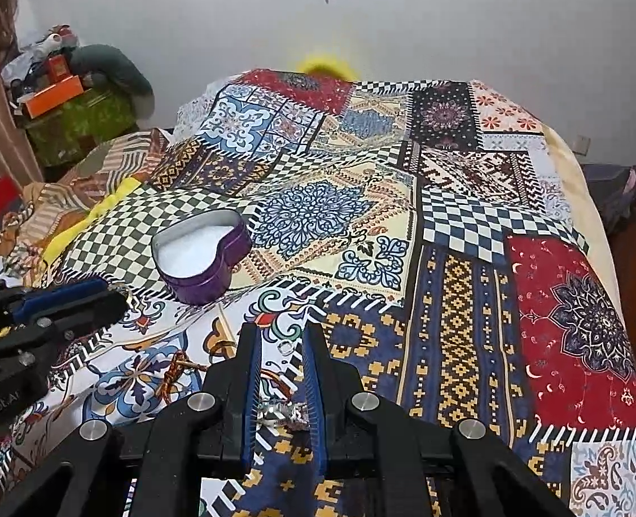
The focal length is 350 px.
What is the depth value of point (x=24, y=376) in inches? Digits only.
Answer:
3.5
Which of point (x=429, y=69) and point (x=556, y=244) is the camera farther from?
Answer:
point (x=429, y=69)
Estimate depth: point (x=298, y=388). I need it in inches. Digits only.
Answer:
7.7
